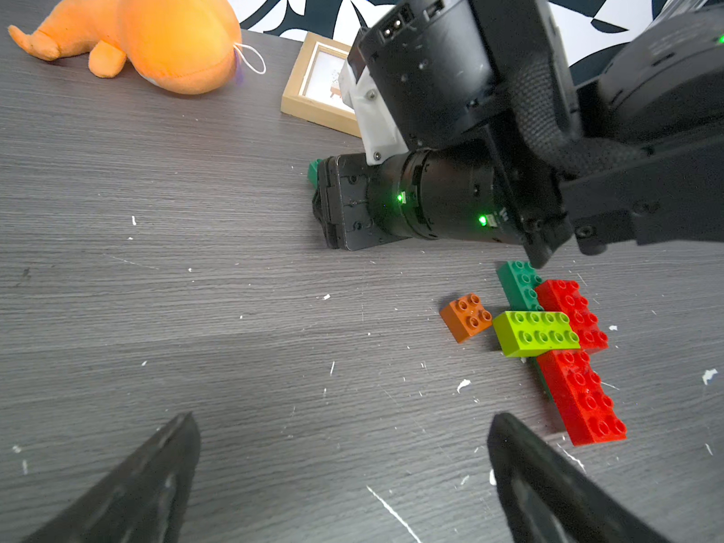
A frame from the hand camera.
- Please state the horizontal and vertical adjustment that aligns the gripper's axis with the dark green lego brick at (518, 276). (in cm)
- right by 18.6cm; down by 6.6cm
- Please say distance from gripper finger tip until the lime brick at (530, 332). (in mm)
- 225mm
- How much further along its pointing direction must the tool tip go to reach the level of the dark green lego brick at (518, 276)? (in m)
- 0.210m
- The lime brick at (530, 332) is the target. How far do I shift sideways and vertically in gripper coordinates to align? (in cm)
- right by 16.0cm; down by 7.6cm
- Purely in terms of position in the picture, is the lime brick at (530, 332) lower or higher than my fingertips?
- higher
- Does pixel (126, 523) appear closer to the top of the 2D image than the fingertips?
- no
